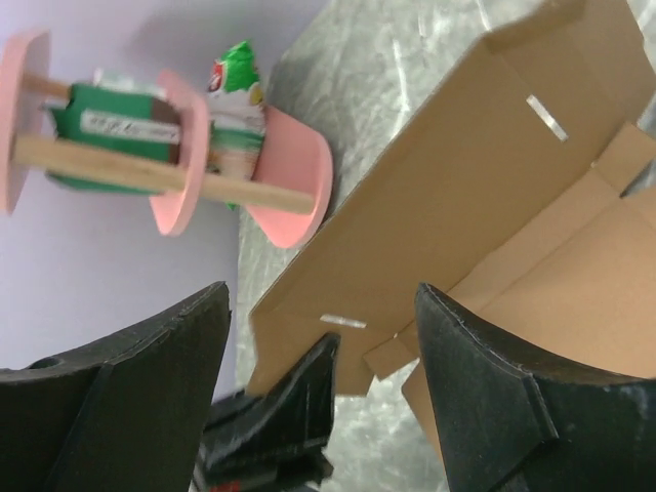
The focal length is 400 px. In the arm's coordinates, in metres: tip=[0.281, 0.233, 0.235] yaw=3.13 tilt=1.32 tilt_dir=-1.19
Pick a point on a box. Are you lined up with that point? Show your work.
Box: pixel (490, 204)
Spot straight below the gripper: (603, 314)
Offset right in the image ≈ -0.030 m
Offset up in the image ≈ 0.072 m
Image right, in the arm's axes = (cos(yaw), sin(yaw)) = (cos(3.13), sin(3.13)) = (-1.000, 0.012)
Image up, in the arm's axes = (-sin(yaw), cos(yaw)) = (-0.012, -1.000)
Move = offset right × image right + offset up × image up = -0.030 × (-1.000, 0.012) + 0.072 × (-0.012, -1.000) = (0.029, -0.072) m
New position = tip + move = (0.281, 0.233) + (0.029, -0.072) = (0.310, 0.161) m
Distance to move = √(0.029² + (-0.072)²) = 0.078 m
Lined up (within 0.02 m)? 0.078 ≥ 0.02, so no
